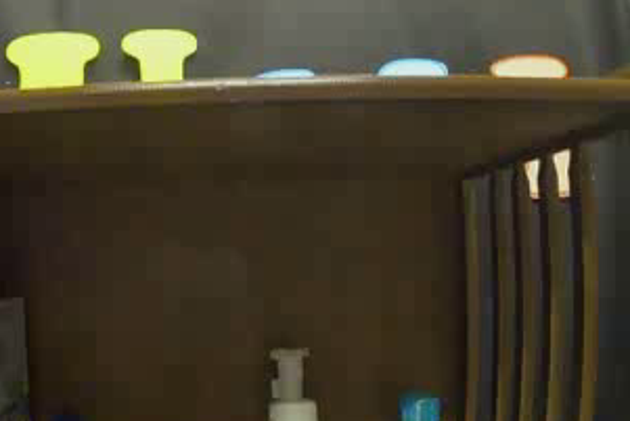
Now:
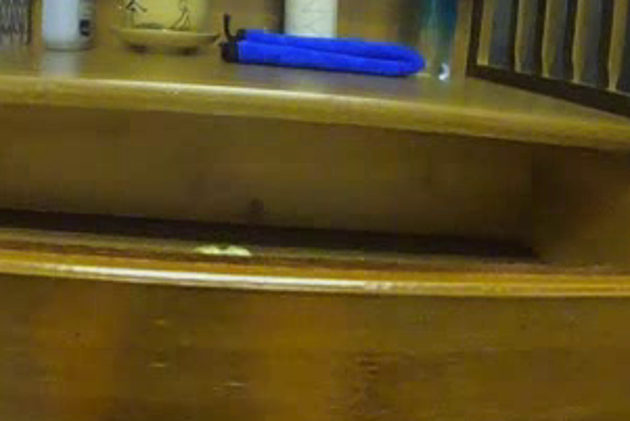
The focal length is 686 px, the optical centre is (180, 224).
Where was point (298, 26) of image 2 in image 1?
out of view
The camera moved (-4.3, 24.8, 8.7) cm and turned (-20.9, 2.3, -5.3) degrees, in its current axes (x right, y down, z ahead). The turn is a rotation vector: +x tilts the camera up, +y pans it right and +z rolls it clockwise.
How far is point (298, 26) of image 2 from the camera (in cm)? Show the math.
Match in image 1: out of view, so can't triangulate
Depth ≈ 52.9 cm
